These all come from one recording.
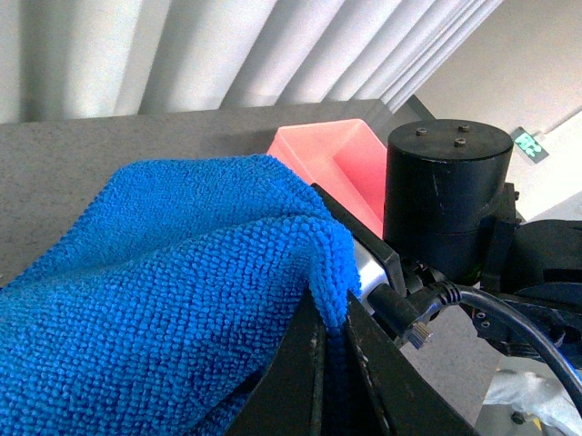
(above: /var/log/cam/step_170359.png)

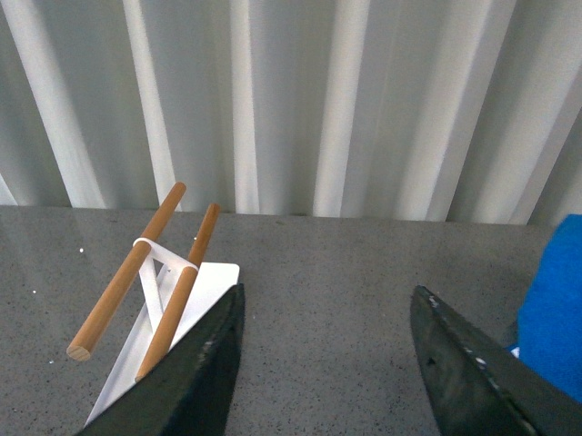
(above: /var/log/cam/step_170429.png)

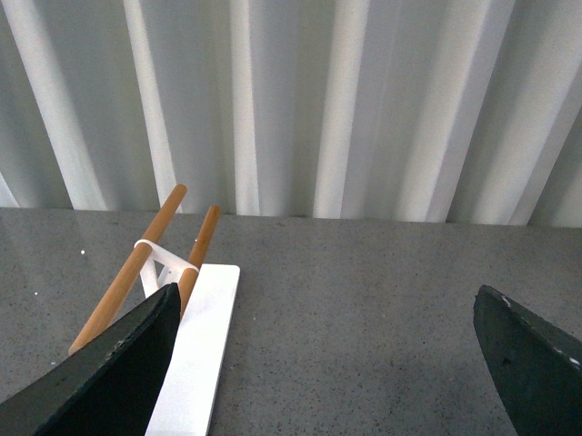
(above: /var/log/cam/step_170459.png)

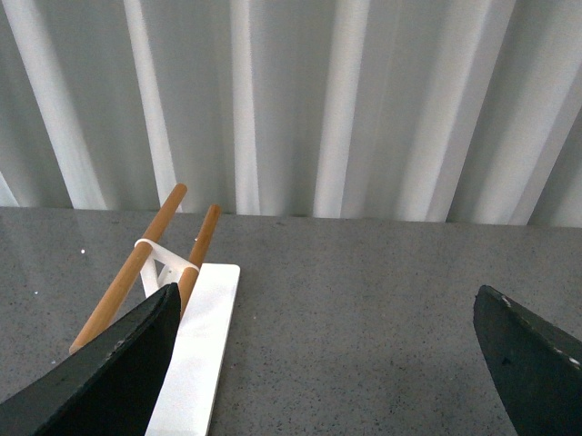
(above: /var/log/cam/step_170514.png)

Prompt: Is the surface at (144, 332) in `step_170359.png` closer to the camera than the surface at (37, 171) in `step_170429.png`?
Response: yes

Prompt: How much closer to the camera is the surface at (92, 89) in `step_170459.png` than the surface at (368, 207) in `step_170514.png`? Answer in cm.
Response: 11.7

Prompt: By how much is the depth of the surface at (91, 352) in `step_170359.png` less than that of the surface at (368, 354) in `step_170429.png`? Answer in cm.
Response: 31.2

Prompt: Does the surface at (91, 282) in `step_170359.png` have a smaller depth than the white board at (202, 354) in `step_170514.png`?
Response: yes

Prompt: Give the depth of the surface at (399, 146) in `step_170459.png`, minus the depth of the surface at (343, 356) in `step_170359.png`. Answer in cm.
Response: 53.1

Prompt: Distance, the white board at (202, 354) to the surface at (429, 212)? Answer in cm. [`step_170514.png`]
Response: 46.5

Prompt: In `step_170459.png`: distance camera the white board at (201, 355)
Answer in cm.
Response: 39.1

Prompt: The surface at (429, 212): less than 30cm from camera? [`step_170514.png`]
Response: no

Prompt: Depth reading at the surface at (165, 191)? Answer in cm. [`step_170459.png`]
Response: 64.4

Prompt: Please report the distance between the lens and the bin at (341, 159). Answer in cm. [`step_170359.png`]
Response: 74.1

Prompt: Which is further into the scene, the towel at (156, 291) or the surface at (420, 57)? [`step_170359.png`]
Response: surface at (420, 57)

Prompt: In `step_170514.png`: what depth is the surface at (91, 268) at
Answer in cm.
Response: 51.7

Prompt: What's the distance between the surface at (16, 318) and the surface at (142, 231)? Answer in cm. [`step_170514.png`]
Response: 22.0

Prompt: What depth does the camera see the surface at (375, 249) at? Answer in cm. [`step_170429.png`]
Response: 59.0

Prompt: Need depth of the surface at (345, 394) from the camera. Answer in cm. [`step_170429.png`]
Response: 36.2

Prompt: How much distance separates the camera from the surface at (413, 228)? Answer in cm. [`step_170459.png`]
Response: 66.2

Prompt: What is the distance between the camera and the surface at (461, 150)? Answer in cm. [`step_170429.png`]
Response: 59.0

